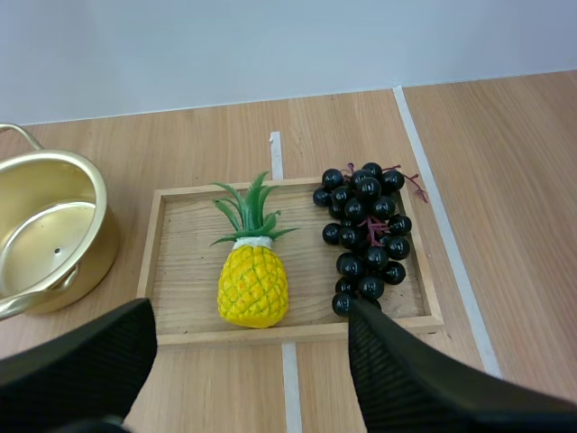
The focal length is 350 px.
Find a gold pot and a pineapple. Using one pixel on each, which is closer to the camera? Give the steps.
Gold pot: at (59, 229), depth: about 37.4 cm
Pineapple: at (253, 293), depth: about 26.0 cm
Compare the depths: 26.0 < 37.4
Answer: pineapple
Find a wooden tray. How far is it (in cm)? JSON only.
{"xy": [181, 266], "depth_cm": 33.8}
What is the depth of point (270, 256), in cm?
28.6
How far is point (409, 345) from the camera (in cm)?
8.1
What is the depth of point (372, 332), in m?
0.092
